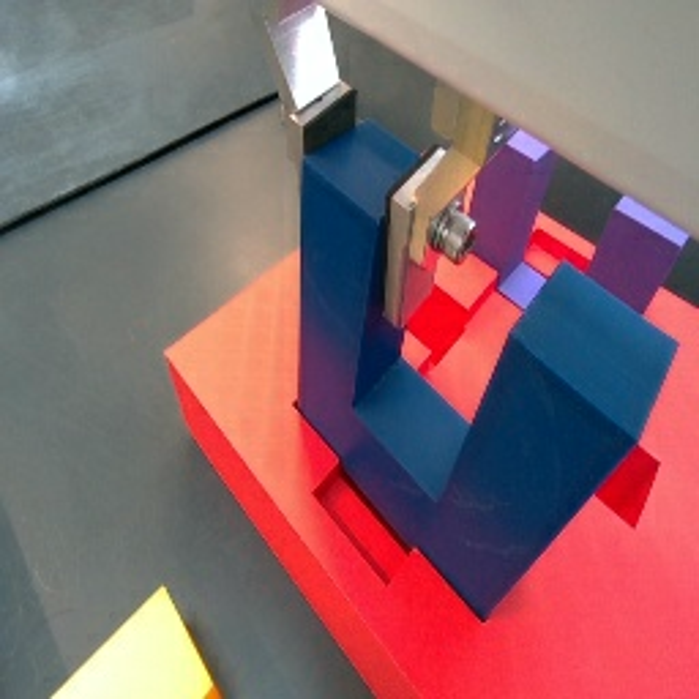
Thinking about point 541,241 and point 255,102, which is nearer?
point 541,241

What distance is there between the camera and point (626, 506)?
200 millimetres

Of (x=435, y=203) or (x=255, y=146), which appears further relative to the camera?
(x=255, y=146)

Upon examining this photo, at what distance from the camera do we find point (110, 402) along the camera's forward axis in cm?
26.1

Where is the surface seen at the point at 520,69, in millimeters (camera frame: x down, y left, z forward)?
(-34, -29, 68)

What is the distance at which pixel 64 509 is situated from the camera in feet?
0.739

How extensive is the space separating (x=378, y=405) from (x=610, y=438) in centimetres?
8.7

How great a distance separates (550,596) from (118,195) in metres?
0.385

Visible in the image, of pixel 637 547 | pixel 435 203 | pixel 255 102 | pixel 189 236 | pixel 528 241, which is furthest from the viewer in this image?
pixel 255 102

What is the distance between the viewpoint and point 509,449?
11.4 centimetres

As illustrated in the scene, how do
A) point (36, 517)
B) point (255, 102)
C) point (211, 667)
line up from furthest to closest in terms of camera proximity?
1. point (255, 102)
2. point (36, 517)
3. point (211, 667)

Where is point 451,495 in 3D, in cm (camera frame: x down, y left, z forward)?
(3.6, -3.7, 14.1)

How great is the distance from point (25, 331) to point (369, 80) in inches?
14.07

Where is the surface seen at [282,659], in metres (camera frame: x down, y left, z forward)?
(0.106, 0.027, 0.193)

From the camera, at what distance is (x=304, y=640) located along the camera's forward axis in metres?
0.197

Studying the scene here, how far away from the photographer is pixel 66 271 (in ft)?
1.046

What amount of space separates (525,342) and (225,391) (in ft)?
0.467

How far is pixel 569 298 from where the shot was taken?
107 millimetres

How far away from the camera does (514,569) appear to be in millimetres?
130

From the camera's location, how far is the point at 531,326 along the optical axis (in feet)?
0.334

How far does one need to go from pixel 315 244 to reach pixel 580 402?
0.276 feet

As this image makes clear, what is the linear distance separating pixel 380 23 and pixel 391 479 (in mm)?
118

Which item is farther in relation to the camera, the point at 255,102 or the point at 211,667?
the point at 255,102
